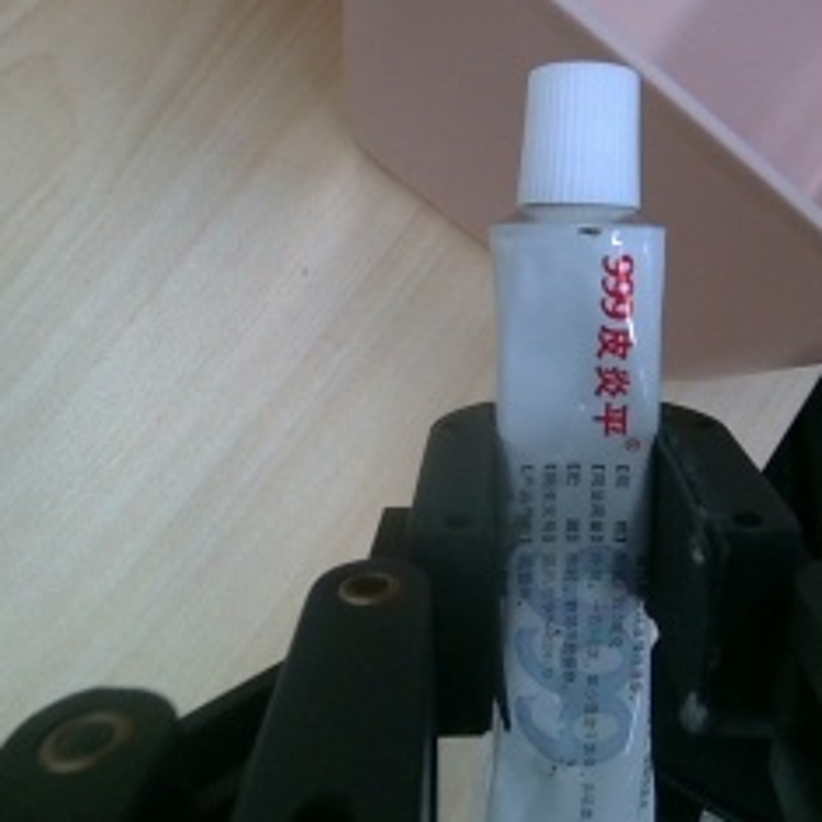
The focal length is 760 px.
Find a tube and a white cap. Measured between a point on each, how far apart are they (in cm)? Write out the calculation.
Tube: at (578, 253), depth ≈ 8.8 cm
White cap: at (578, 148), depth ≈ 8.8 cm
Offset in the image plane ≈ 1.2 cm
Depth offset = 8.8 - 8.8 = 0.0 cm
Straight-line distance = √(offset in the image plane² + depth offset²) = √(1.2² + 0.0²) = 1.2 cm
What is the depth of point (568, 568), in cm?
9.5
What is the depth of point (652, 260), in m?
0.089
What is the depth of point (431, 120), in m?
0.183
